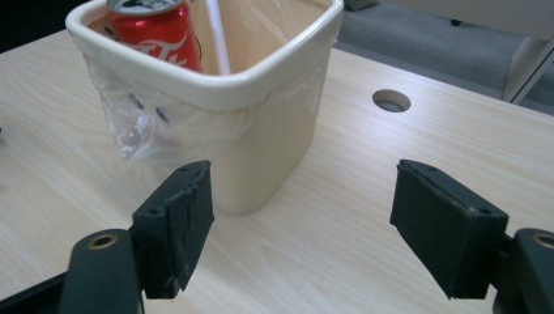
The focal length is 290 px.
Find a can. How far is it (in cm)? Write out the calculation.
Location: (157, 33)
Edge pixels: (115, 35), (195, 35)
Span in the image = 195 - 115 = 80 px
Actual span ≈ 5.6 cm
Depth = focal length · actual span / span in the image = 290 · 5.6 / 80 = 20.3 cm
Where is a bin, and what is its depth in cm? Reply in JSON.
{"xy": [261, 162], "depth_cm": 21.8}
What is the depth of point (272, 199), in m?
0.272
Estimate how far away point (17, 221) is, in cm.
25.6
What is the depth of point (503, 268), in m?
0.063
